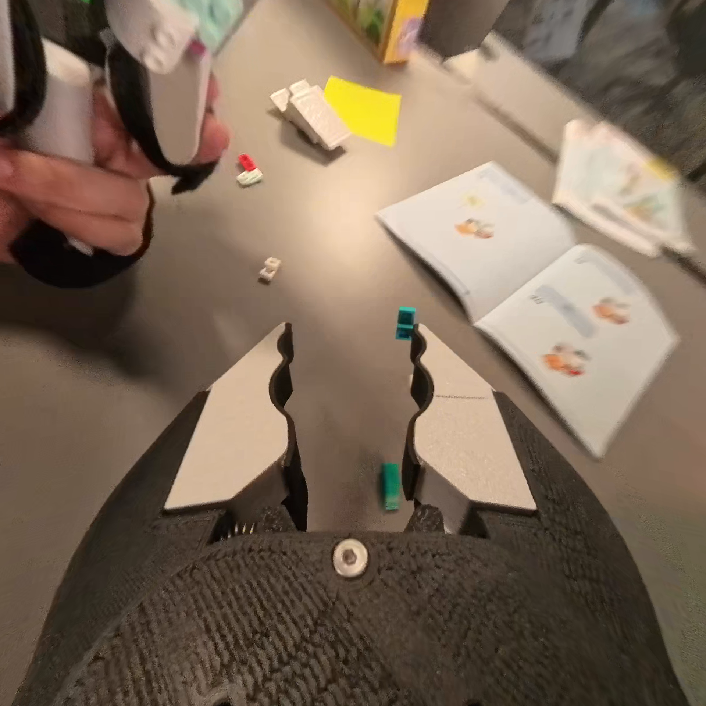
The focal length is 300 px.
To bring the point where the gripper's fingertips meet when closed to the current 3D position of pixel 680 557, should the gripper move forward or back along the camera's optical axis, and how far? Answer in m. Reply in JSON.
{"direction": "forward", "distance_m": 0.042}

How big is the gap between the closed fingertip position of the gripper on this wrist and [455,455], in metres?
0.093

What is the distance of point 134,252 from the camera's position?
6.11 inches

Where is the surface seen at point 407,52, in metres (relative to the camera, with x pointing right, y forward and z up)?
(0.065, 0.354, 0.359)

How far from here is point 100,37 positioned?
4.61 inches

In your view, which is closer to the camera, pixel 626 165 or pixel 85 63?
pixel 85 63

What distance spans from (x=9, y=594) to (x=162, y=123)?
20.3cm

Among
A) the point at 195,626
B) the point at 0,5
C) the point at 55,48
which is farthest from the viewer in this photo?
the point at 55,48

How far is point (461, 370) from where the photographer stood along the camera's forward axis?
0.101m

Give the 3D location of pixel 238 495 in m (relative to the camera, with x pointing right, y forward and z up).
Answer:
(-0.025, 0.064, -0.031)

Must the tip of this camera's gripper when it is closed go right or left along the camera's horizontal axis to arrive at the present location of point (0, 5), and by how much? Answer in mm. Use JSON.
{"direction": "left", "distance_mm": 83}

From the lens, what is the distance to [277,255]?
21.6 centimetres

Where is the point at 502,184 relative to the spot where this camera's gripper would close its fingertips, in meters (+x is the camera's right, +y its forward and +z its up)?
(0.155, 0.153, 0.160)

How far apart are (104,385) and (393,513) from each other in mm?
174

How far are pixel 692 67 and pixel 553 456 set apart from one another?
9.901 feet

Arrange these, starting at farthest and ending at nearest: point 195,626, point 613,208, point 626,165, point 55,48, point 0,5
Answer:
point 626,165, point 613,208, point 55,48, point 0,5, point 195,626

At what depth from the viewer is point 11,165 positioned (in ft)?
0.344

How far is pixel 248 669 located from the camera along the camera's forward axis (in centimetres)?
3.9

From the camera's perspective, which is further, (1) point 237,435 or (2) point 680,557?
(2) point 680,557

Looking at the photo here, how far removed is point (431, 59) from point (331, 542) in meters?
0.536

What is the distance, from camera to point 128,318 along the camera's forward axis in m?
0.176

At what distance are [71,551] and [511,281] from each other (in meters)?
0.326

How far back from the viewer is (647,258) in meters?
0.317

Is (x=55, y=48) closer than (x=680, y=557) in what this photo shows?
Yes

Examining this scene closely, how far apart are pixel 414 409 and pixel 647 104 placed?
3463 millimetres

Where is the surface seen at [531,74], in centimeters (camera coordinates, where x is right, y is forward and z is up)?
(25.8, 42.8, 40.3)

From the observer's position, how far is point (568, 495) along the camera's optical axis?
0.063 m
